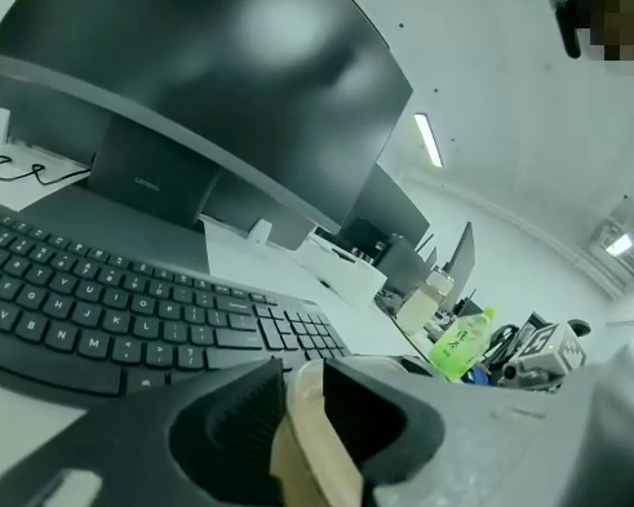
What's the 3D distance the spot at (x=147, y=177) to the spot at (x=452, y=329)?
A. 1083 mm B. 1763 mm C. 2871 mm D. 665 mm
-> D
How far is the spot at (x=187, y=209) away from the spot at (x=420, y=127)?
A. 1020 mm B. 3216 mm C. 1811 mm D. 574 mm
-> B
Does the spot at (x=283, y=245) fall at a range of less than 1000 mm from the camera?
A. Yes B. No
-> A
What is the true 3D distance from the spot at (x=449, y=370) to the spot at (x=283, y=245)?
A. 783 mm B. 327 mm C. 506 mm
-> C
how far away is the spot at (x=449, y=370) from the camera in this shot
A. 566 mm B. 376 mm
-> B
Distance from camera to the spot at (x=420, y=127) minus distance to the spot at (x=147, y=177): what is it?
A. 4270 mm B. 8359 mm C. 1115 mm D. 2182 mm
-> D
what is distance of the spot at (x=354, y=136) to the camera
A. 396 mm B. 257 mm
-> B
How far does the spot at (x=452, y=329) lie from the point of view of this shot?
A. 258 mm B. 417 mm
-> B
